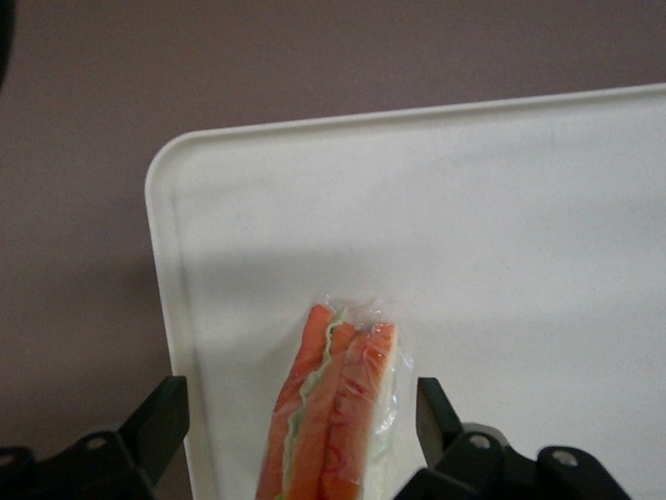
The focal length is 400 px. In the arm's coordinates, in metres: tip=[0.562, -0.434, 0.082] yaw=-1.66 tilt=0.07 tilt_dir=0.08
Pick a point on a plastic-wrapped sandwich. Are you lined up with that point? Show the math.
Plastic-wrapped sandwich: at (334, 400)
Where the gripper would land: (313, 344)
Error right in the picture ≈ 0.011 m
Error up in the picture ≈ -0.016 m
Picture right, in the arm's axes = (cos(yaw), sin(yaw)) = (cos(-1.66), sin(-1.66)) = (-0.089, -0.996)
Picture up, in the arm's axes = (-sin(yaw), cos(yaw)) = (0.996, -0.089)
Move = error right × picture right + error up × picture up = 0.011 × (-0.089, -0.996) + (-0.016) × (0.996, -0.089) = (-0.017, -0.010) m
Goal = tip + move = (0.562, -0.434) + (-0.017, -0.010) = (0.545, -0.444) m
Distance to move = √((-0.017)² + (-0.010)²) = 0.01972 m
Lined up (within 0.02 m)? 0.01972 < 0.02, so yes
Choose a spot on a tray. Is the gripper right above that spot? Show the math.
Tray: at (503, 224)
Where the gripper would land: (313, 344)
Error right in the picture ≈ 0.110 m
Error up in the picture ≈ 0.062 m
Picture right, in the arm's axes = (cos(yaw), sin(yaw)) = (cos(-1.66), sin(-1.66)) = (-0.089, -0.996)
Picture up, in the arm's axes = (-sin(yaw), cos(yaw)) = (0.996, -0.089)
Move = error right × picture right + error up × picture up = 0.110 × (-0.089, -0.996) + 0.062 × (0.996, -0.089) = (0.052, -0.115) m
Goal = tip + move = (0.562, -0.434) + (0.052, -0.115) = (0.614, -0.549) m
Distance to move = √(0.052² + (-0.115)²) = 0.126 m
Lined up (within 0.02 m)? 0.126 ≥ 0.02, so no
